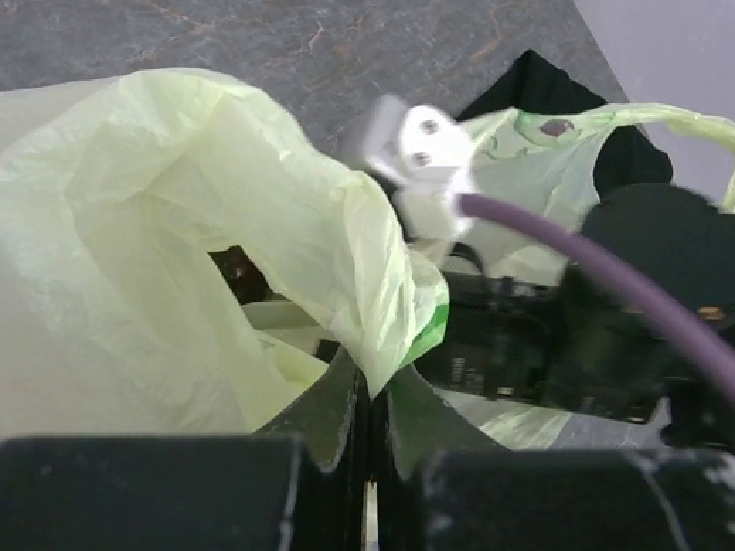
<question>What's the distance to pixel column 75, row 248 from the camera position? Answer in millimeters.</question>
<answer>Approximately 152 mm.</answer>
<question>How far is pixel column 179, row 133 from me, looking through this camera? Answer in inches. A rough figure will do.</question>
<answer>About 6 in from the camera.</answer>
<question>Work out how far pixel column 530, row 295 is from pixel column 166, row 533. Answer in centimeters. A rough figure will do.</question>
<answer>It comes to 23 cm.</answer>
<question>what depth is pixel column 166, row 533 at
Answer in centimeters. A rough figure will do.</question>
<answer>It's roughly 3 cm from the lens.</answer>
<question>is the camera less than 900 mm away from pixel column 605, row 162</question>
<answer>Yes.</answer>
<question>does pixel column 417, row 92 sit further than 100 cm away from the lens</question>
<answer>No.</answer>
